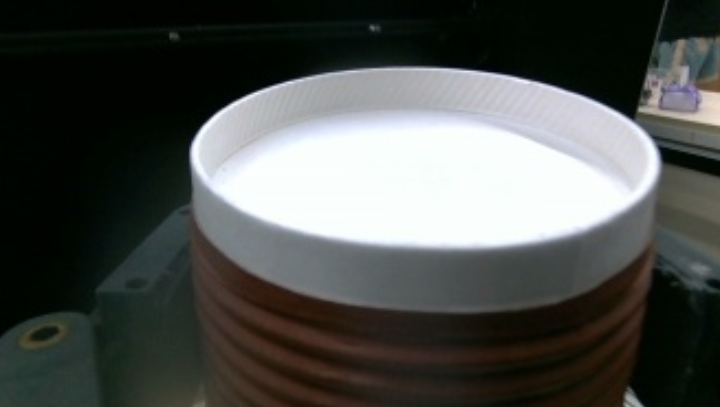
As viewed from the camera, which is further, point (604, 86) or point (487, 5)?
point (487, 5)

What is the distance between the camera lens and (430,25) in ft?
4.676

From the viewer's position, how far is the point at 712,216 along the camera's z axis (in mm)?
1427

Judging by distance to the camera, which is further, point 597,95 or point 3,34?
point 597,95

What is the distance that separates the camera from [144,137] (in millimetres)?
1169

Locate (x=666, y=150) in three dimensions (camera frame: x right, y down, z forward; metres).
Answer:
(0.735, -0.128, 1.147)

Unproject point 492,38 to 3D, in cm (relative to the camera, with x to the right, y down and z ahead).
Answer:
(42.4, -53.1, 152.6)

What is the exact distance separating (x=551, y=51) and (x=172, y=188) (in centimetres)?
110.0

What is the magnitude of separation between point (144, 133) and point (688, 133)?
59.14 inches

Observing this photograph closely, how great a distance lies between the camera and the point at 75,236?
1184mm

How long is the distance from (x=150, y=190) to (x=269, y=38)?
1.628 ft

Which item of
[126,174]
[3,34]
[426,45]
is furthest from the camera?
[426,45]

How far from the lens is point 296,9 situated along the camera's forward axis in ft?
4.128

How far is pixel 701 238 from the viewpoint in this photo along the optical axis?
1.469 metres

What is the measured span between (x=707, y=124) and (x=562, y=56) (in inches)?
18.69

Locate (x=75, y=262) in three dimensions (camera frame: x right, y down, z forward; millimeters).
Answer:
(-722, 150, 1207)

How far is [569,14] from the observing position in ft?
4.201

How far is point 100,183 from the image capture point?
1163 mm

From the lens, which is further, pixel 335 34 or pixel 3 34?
pixel 335 34

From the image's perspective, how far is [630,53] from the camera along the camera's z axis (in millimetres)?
1241

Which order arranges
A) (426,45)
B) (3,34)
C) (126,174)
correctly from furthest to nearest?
(426,45) → (126,174) → (3,34)

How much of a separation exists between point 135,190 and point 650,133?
4.966ft

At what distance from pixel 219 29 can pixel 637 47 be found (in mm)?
1068
